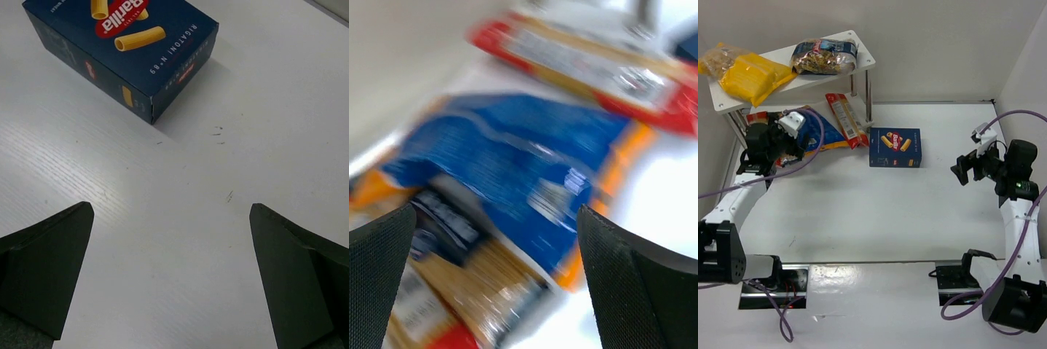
<question>Would moving the gripper 14 cm in its pointing direction leave it still before the narrow red-edged pack near x=600, y=65? (Y/N)</question>
<answer>Y</answer>
<question>how far is the narrow red-edged pack near x=600, y=65 off the gripper centerline, left or right? Measure in centimetres.</question>
<answer>From here, 10.2 cm to the right.</answer>
